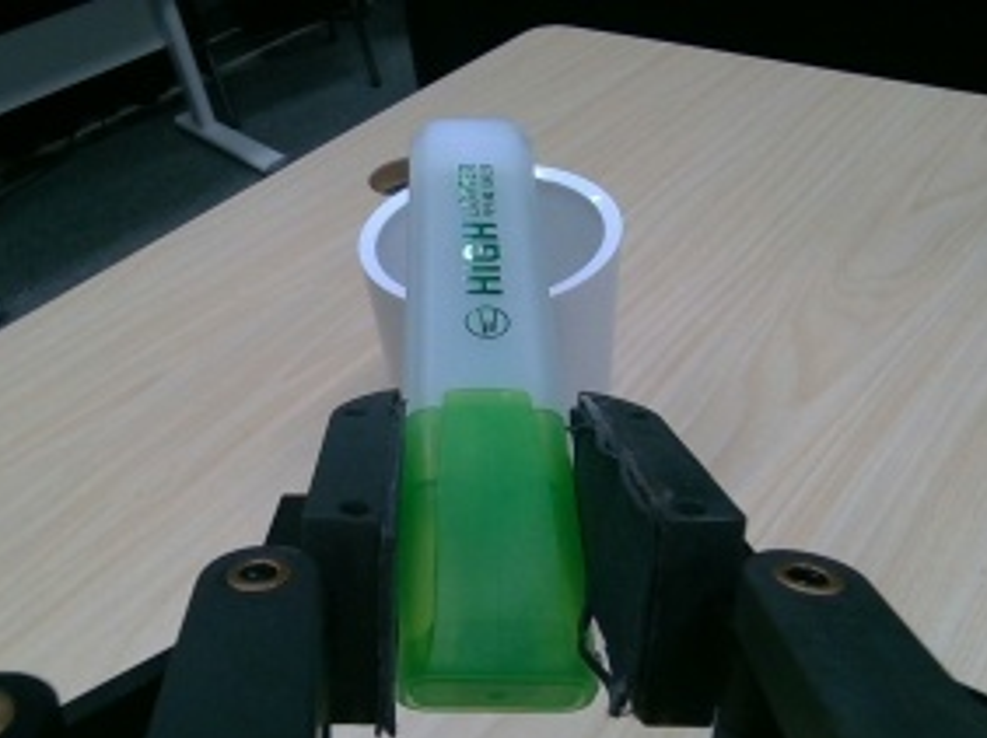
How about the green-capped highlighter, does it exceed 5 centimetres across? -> no
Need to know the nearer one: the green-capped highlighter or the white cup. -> the green-capped highlighter
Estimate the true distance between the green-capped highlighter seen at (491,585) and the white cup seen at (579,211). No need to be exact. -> 20 centimetres
